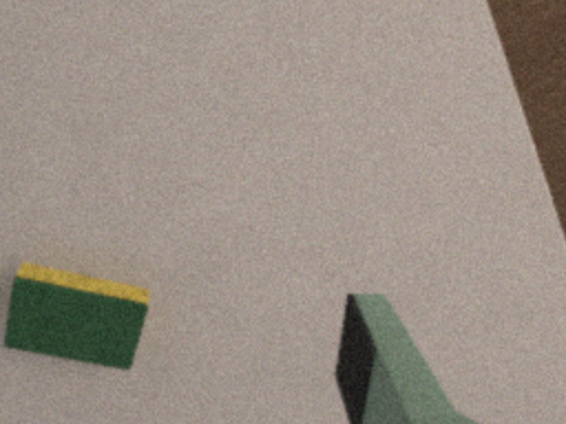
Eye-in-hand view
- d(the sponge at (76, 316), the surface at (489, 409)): 36 cm
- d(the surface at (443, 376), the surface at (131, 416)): 26 cm
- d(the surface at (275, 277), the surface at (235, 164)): 9 cm
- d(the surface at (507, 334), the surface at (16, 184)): 38 cm
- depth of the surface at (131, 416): 46 cm
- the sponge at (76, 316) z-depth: 38 cm
